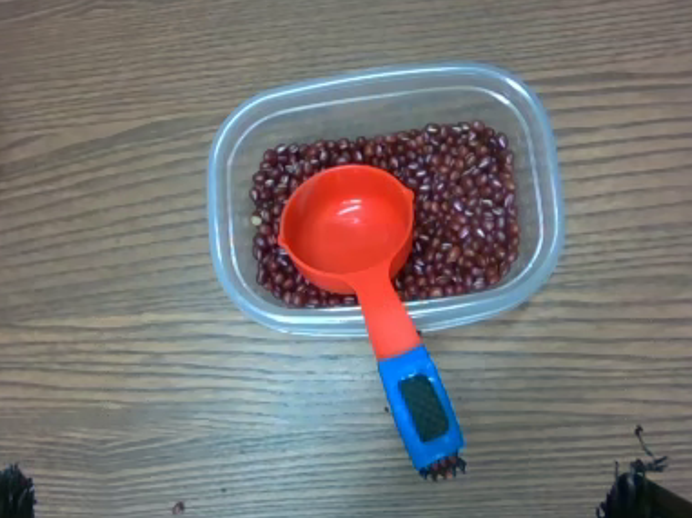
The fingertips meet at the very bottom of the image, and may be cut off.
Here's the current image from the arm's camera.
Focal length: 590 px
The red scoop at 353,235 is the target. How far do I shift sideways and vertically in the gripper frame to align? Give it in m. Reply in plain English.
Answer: The sideways and vertical offset from the gripper's axis to the red scoop at 353,235 is 0.015 meters to the right and 0.030 meters down.
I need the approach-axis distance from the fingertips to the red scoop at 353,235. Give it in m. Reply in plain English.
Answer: The remaining forward travel before the fingers are even with the red scoop at 353,235 is 0.213 meters.
